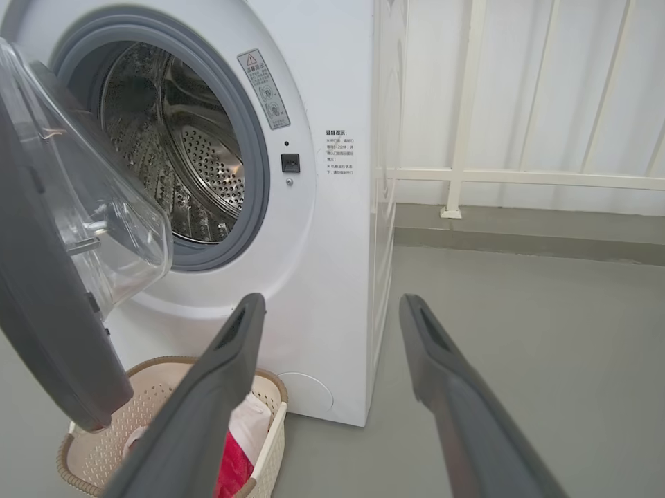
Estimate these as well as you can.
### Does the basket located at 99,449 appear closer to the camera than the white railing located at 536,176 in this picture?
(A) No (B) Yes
B

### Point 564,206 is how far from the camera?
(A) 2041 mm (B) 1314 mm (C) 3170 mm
B

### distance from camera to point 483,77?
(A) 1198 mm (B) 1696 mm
A

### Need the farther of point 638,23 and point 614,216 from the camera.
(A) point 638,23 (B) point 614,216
B

